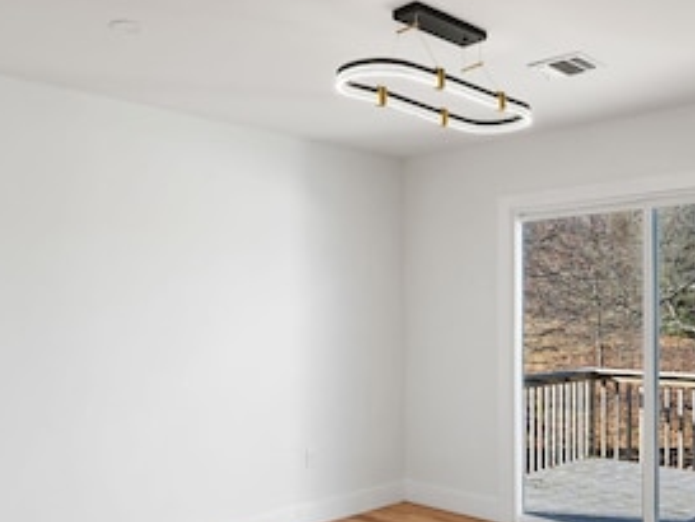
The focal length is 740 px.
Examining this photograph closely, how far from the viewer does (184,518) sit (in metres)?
4.07

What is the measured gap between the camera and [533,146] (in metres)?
4.65

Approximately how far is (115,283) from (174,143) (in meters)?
0.86

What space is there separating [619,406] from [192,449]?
99.5 inches

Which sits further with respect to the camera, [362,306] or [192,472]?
[362,306]

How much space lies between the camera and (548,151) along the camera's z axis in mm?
4565

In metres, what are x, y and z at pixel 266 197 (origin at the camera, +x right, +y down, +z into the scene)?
(-0.49, -0.38, 4.61)

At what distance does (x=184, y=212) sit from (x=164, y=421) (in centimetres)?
116

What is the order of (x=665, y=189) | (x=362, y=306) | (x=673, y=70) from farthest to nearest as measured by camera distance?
(x=362, y=306) > (x=665, y=189) > (x=673, y=70)

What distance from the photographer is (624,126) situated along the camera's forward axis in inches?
166

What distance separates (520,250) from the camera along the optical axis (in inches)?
188

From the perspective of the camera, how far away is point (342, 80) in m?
2.74

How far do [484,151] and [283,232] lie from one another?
1.43m

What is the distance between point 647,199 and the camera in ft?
13.6

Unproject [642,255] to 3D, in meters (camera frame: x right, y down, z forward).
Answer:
(1.68, -0.02, 4.16)

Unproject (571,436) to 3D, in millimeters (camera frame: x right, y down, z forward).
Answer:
(1509, 1187, 4839)

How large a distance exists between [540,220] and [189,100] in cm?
226

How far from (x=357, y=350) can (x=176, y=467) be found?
1526 mm

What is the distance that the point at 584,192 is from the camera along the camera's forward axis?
172 inches

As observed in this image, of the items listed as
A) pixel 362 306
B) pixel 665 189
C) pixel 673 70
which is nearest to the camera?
pixel 673 70

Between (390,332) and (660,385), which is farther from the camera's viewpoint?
(390,332)

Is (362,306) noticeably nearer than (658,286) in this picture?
No

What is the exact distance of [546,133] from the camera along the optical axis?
15.0 ft
